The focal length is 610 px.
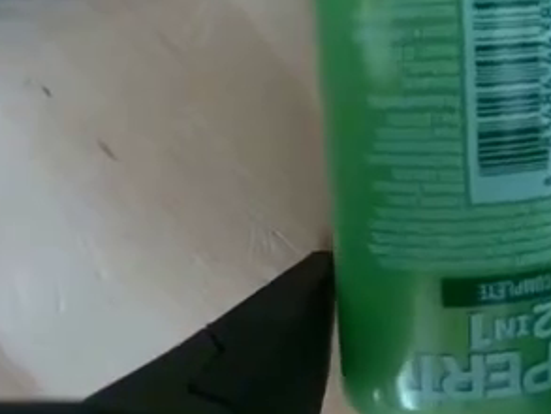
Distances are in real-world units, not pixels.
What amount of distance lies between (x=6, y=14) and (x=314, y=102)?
49mm

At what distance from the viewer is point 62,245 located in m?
0.114

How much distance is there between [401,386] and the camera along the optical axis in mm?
85

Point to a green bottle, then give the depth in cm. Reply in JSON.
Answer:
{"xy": [459, 134], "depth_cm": 7.4}

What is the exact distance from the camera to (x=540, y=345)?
80 millimetres

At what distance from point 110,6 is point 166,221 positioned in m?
0.035

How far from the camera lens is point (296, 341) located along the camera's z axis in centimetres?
8.0

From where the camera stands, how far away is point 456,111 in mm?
73

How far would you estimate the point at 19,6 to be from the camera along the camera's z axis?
100 millimetres

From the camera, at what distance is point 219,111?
0.099 metres

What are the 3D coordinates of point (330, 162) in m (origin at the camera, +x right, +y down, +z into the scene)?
(0.008, -0.006, 0.087)

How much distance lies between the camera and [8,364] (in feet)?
0.410

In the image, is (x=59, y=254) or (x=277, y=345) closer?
(x=277, y=345)

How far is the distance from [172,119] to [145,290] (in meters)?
0.032

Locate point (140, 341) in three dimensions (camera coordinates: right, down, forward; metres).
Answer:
(-0.024, 0.024, 0.118)

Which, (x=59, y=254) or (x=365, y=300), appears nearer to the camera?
(x=365, y=300)
